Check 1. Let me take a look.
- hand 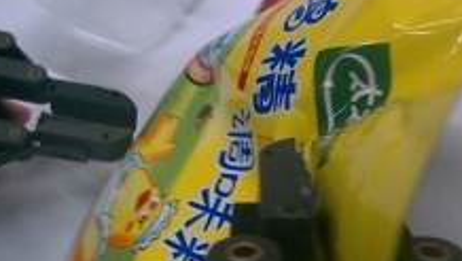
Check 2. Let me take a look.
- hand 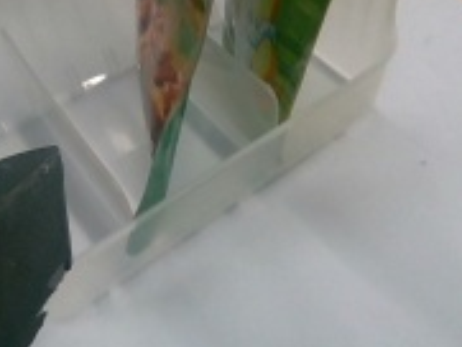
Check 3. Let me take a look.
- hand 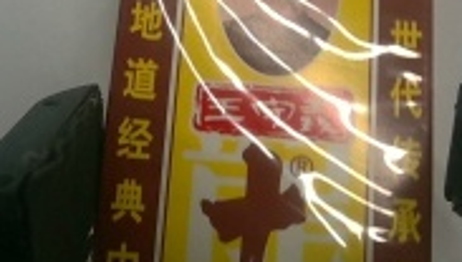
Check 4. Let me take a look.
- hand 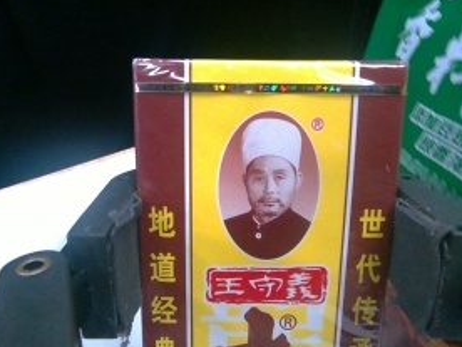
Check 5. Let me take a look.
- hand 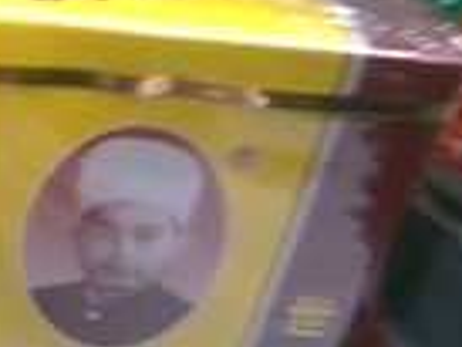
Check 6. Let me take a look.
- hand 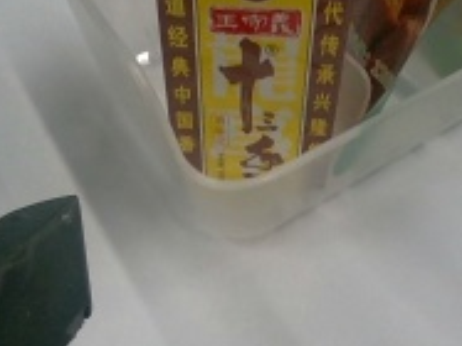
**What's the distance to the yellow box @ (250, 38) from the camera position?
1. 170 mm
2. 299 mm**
1.

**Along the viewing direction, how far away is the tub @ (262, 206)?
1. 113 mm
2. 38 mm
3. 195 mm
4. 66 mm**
3.

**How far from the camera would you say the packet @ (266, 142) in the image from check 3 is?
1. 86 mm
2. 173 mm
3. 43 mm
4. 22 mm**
1.

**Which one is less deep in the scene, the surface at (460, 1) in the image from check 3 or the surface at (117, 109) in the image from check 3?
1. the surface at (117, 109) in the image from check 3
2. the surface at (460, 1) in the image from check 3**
1.

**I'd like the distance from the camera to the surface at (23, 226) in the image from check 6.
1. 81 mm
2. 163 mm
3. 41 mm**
1.

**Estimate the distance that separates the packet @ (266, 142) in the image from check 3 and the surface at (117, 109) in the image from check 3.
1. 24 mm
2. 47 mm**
1.

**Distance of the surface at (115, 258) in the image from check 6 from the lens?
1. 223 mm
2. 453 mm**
1.

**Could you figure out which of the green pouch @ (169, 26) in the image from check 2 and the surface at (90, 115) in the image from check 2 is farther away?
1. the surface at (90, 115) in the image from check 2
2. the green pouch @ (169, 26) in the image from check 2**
1.

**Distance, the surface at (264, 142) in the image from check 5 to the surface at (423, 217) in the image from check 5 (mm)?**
19 mm

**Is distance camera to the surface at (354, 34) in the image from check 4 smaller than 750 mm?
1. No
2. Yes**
1.

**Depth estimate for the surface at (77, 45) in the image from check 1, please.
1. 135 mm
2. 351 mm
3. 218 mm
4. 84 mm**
2.

